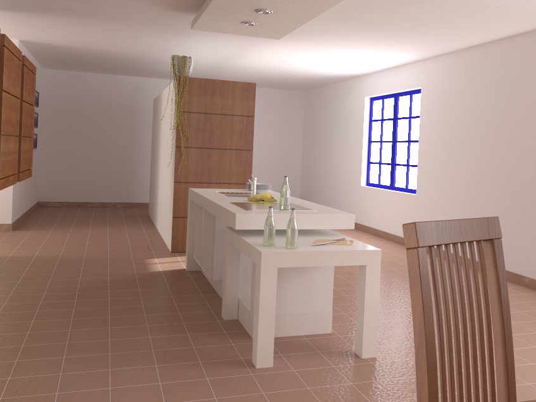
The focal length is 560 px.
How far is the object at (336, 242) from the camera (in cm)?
351.6
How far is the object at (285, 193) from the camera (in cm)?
386.1
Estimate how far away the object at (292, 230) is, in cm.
324.3
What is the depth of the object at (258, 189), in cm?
558.5
